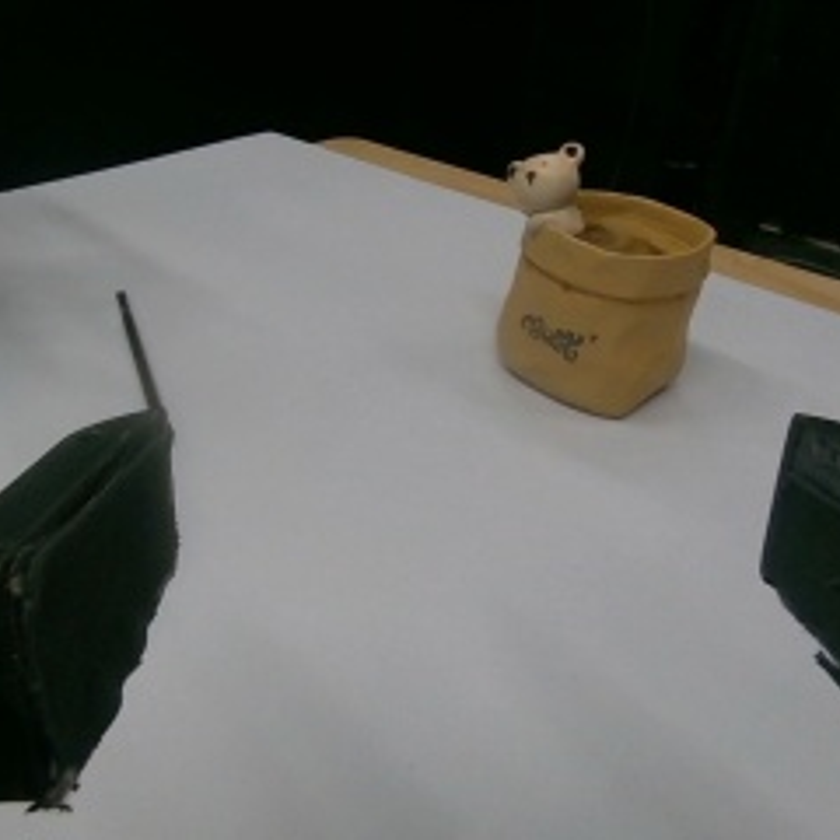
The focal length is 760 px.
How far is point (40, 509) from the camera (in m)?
0.071
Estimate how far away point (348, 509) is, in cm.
28.7
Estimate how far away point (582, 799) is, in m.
0.195
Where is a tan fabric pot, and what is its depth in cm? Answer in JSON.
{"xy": [603, 288], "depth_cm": 30.3}
